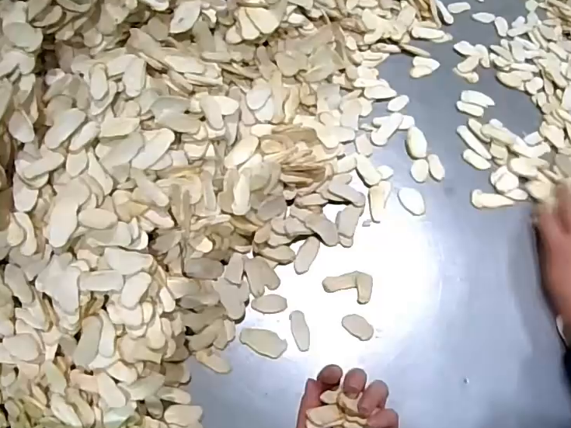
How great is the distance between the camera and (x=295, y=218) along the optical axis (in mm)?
475

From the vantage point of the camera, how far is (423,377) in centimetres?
42.3

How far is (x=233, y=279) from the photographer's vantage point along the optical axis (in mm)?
450

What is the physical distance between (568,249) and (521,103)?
0.226 metres

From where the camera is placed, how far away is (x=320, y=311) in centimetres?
44.8

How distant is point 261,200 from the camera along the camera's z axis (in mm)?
468

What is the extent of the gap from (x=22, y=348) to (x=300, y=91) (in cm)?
37.5

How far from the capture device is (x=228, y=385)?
16.66 inches

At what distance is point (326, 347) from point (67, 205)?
265 mm

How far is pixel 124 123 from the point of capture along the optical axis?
0.377 m

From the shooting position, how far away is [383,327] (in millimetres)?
441

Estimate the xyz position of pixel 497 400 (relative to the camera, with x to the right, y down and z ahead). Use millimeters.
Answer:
(205, 177, 406)

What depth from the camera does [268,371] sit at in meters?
0.428

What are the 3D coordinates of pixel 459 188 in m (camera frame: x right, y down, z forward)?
(0.184, -0.032, 0.495)

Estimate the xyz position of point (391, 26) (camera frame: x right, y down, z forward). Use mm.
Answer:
(124, -251, 583)
